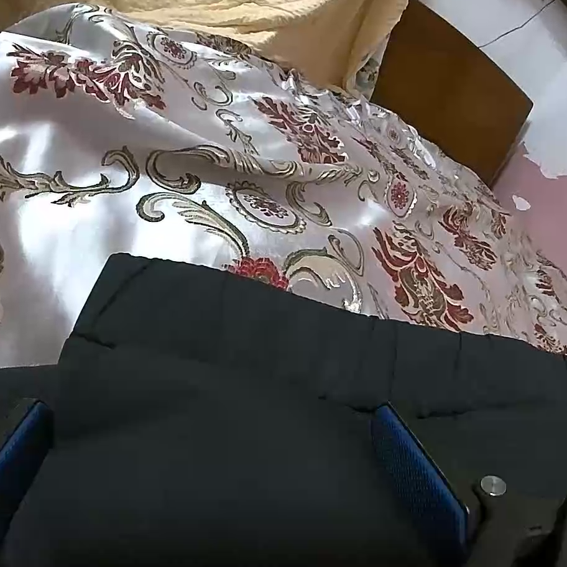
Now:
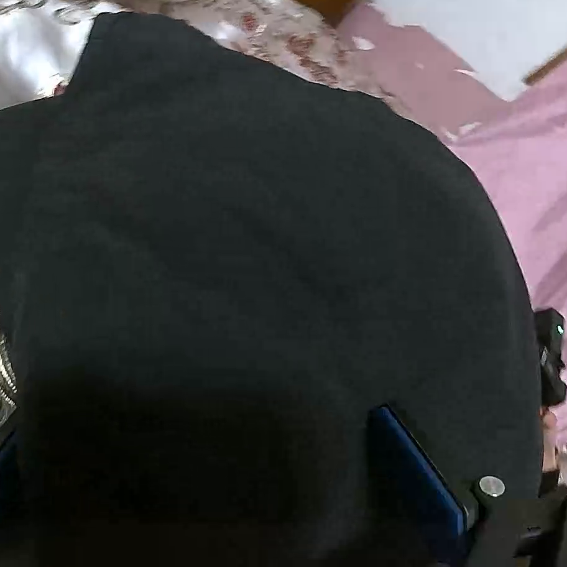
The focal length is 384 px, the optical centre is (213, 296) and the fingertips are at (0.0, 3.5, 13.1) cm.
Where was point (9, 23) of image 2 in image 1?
[65, 221]
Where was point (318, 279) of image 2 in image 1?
out of view
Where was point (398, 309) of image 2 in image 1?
out of view
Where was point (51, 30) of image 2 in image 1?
[120, 231]
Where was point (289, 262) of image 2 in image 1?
out of view
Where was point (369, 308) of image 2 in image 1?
out of view
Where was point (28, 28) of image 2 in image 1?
[90, 228]
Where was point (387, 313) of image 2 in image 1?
out of view
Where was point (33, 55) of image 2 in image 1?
[83, 270]
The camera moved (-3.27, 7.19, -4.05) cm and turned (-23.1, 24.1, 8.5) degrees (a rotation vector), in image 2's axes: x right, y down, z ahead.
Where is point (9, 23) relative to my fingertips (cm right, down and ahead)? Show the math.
In image 1: (65, 221)
Lens distortion: too large to triangulate
Depth by eye ≈ 15.9 cm
Right of the camera ≈ -12.0 cm
Down from the camera ≈ -16.0 cm
Offset = (right, down, depth) − fingertips = (-12.0, -16.0, 15.9) − (0.0, 3.5, 13.1) = (-12.0, -19.5, 2.8) cm
If I closed now, would that point be between the fingertips? no
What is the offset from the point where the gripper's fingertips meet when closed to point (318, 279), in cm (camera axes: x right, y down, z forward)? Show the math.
In image 1: out of view, so can't triangulate
Depth by eye ≈ 11.4 cm
Right of the camera = (x − centre x) × depth / focal length = (318 − 213) × 11.4 / 384 = 3.1 cm
Down from the camera = (y − centre y) × depth / focal length = (279 − 296) × 11.4 / 384 = -0.5 cm
Offset = (right, down, depth) − fingertips = (3.1, -0.5, 11.4) − (0.0, 3.5, 13.1) = (3.1, -4.0, -1.7) cm
If I closed now, would that point be between the fingertips? no
